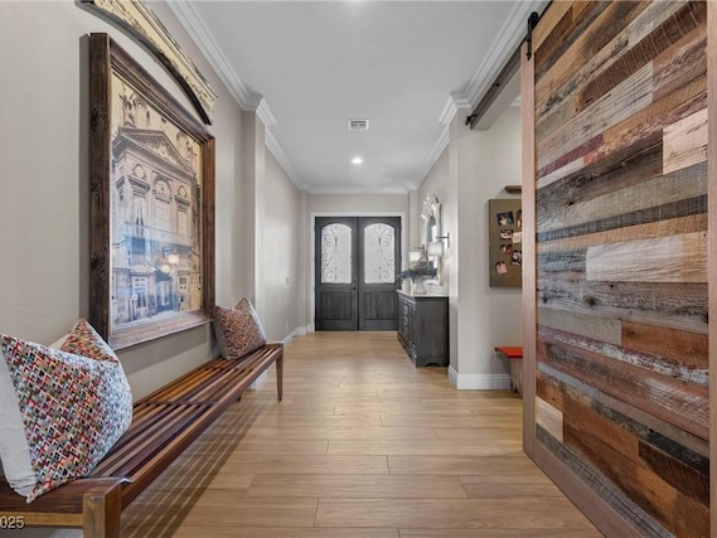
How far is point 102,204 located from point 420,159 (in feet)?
15.0

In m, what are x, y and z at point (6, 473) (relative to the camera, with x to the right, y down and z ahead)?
(-0.99, 0.57, 1.08)

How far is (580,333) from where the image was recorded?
1729 mm

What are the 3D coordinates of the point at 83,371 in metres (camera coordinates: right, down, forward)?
(-0.87, 0.32, 1.22)

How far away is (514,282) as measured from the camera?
11.9ft

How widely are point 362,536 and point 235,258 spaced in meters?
2.46

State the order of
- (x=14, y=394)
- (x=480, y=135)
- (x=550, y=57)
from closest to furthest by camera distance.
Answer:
(x=14, y=394), (x=550, y=57), (x=480, y=135)

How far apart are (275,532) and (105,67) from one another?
2098mm

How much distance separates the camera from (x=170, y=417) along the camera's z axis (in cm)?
171

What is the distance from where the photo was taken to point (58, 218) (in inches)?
58.0

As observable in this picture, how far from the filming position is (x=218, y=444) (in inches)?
95.9

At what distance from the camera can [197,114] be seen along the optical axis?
8.72 ft

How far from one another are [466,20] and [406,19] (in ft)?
1.34

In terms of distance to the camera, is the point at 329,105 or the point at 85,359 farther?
the point at 329,105

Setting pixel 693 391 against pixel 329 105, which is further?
pixel 329 105

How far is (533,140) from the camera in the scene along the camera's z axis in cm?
218

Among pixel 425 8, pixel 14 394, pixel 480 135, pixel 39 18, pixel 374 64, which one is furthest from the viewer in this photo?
pixel 480 135

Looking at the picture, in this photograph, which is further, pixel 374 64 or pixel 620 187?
pixel 374 64

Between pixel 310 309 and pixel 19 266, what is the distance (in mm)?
6197

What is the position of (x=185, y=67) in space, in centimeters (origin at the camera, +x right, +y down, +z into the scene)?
(-109, -128, 243)

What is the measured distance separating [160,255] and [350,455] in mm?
1599

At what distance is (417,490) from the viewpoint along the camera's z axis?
1.91m

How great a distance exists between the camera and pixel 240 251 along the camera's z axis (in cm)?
356
